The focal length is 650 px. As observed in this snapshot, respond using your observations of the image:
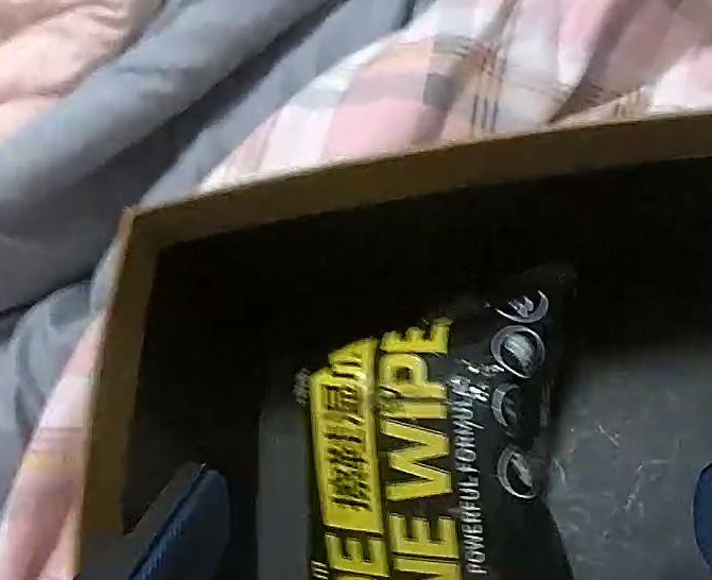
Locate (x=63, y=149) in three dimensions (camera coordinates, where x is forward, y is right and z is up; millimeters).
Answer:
(253, -125, 58)

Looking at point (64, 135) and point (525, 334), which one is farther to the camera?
point (64, 135)

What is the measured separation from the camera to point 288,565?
18.5cm

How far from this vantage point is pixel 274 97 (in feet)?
0.977

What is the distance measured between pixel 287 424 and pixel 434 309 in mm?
63

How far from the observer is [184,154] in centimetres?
29.0

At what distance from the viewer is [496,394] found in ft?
0.538

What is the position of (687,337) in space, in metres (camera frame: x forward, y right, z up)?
(0.184, 0.102, -0.015)

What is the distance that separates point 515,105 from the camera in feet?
0.828

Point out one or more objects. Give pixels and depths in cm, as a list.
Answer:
- brown drawer (614, 143): 13.1 cm

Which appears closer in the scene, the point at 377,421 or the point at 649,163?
the point at 649,163

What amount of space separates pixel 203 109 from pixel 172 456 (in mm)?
189

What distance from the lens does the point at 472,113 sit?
0.250 metres

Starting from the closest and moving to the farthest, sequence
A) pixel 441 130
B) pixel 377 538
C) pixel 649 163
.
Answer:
pixel 649 163
pixel 377 538
pixel 441 130

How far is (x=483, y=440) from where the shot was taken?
6.35 inches

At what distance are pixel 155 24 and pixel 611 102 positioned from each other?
0.225 metres

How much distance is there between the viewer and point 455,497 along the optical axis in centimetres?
15.8

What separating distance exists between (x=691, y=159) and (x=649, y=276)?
0.204 ft
